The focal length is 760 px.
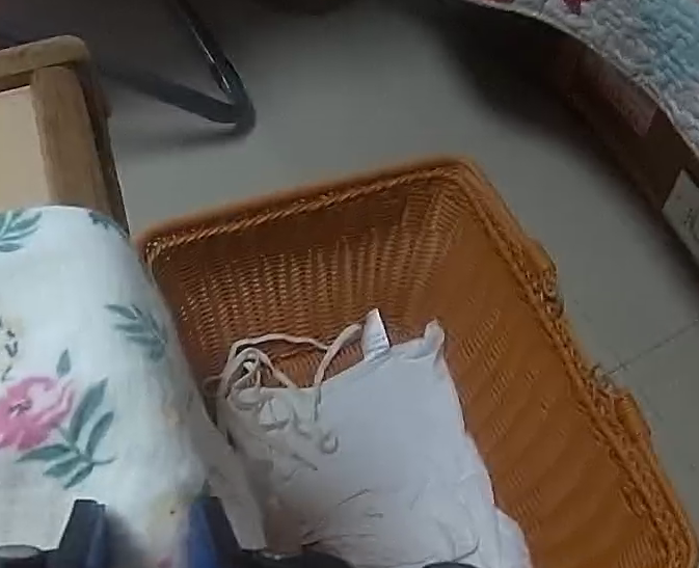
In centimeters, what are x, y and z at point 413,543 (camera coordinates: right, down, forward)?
(5.9, 20.9, 60.9)

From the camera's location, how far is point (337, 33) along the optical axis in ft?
3.45

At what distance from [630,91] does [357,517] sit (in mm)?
601

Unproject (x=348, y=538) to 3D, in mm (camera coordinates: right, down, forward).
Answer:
(5, 205, 608)

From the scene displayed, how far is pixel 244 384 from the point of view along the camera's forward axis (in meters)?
0.68

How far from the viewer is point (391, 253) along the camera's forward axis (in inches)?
27.24

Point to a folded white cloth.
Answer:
(368,461)

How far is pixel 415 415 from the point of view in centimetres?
68.0

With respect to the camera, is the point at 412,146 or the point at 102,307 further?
the point at 412,146

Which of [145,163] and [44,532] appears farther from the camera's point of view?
[145,163]

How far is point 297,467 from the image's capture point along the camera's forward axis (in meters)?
0.64

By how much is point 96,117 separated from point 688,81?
0.51m

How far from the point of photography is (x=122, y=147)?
2.880 feet

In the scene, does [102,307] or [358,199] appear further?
[358,199]

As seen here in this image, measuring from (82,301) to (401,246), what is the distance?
1.689 ft

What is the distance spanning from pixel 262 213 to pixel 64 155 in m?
0.37

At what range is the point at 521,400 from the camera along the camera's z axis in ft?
2.03

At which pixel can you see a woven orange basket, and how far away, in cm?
(565, 388), 56.6 cm

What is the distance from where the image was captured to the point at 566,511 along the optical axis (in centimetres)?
57.7
